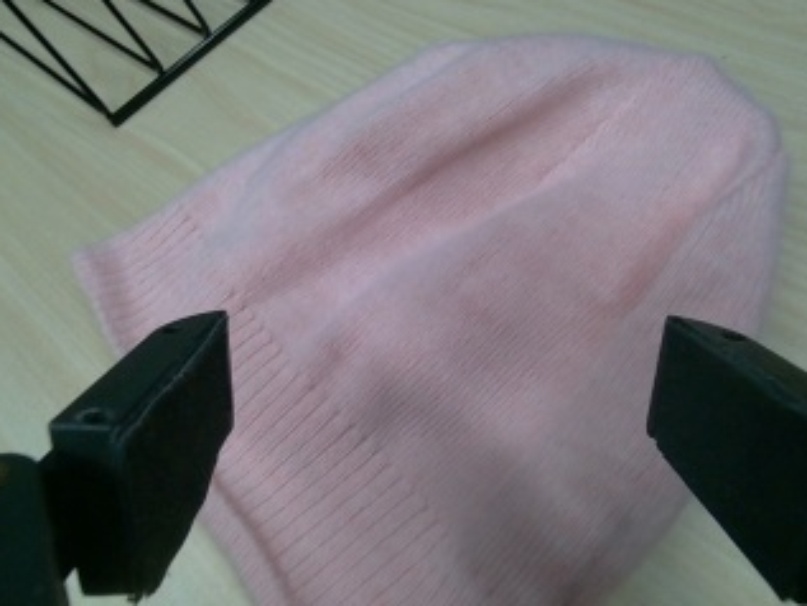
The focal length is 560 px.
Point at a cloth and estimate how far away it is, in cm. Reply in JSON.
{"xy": [449, 248], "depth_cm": 16.8}
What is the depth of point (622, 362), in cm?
14.4
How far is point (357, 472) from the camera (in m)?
0.155
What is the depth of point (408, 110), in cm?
17.9
